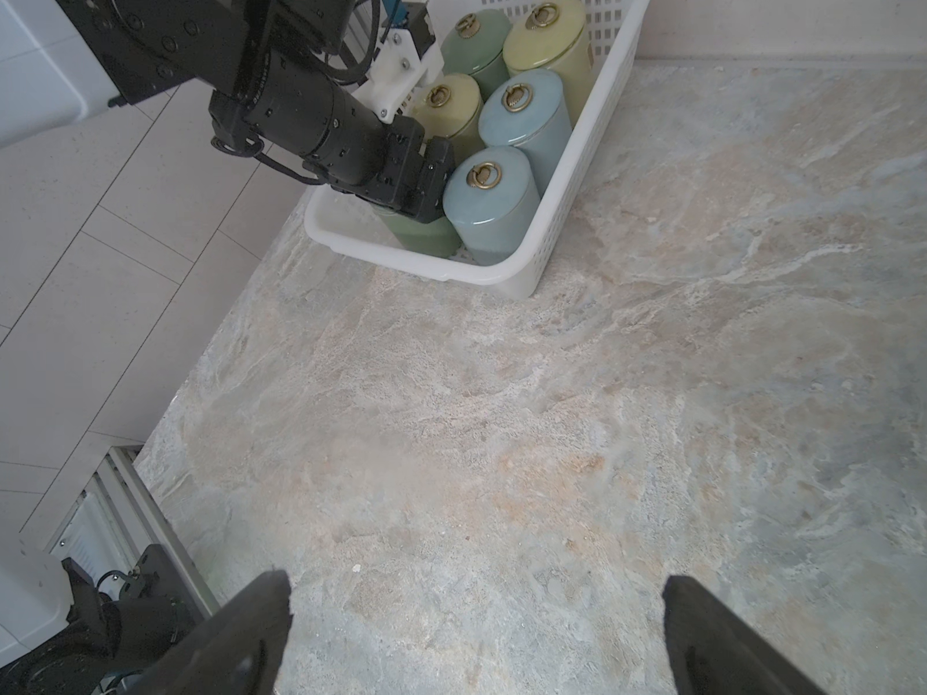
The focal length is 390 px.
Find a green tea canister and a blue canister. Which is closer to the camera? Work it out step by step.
Green tea canister: pixel (428, 236), depth ≈ 40.3 cm
Blue canister: pixel (492, 198), depth ≈ 32.9 cm
Compare the depths: 32.9 < 40.3
Closer: blue canister
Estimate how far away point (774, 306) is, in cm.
30.3
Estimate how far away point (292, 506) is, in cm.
43.5
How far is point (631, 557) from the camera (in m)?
0.29
